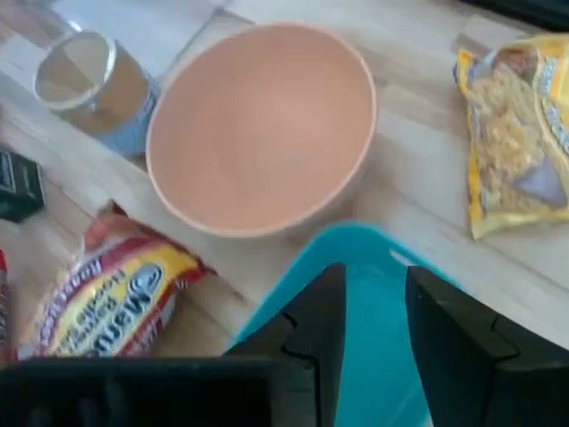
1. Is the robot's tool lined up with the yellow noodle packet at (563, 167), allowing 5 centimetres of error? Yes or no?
no
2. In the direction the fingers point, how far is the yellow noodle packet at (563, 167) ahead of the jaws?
12.4 centimetres
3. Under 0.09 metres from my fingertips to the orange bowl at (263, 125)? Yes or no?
no
